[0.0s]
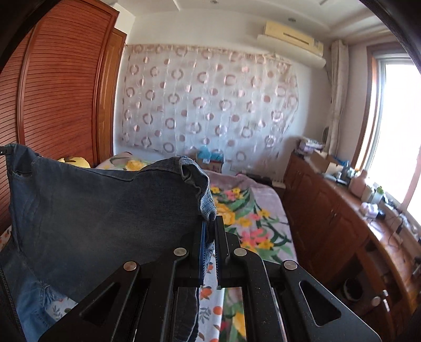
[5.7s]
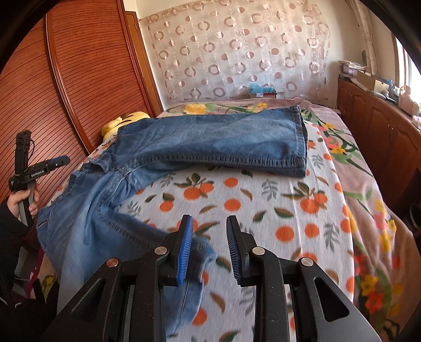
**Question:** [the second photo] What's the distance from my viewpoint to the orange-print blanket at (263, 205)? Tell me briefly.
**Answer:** It's about 0.19 m away.

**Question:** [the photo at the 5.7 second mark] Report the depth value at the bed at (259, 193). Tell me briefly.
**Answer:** Roughly 0.21 m.

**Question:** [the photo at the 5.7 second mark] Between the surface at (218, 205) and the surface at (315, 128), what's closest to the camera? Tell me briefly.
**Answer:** The surface at (218, 205) is the nearer one.

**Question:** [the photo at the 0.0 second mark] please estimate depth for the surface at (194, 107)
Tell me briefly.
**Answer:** 1.82 m, roughly.

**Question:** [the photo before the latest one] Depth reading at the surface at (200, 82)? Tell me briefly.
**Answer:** Looks like 1.68 m.

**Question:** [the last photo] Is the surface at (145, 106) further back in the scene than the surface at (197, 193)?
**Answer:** yes

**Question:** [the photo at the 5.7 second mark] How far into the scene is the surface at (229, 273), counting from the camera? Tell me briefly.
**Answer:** The surface at (229, 273) sits about 0.14 m away.

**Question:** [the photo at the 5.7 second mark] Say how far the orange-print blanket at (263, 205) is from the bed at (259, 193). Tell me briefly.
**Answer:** I'd say 0.02 m.

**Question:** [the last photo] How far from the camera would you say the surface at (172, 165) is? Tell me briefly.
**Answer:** Around 0.26 m.

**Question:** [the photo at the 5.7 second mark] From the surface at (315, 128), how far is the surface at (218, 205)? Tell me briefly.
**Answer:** About 0.29 m.

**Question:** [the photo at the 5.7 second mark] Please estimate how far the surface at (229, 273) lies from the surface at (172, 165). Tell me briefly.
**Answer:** I get 0.18 m.

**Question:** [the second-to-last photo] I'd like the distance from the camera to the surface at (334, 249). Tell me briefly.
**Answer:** It's 0.84 m away.

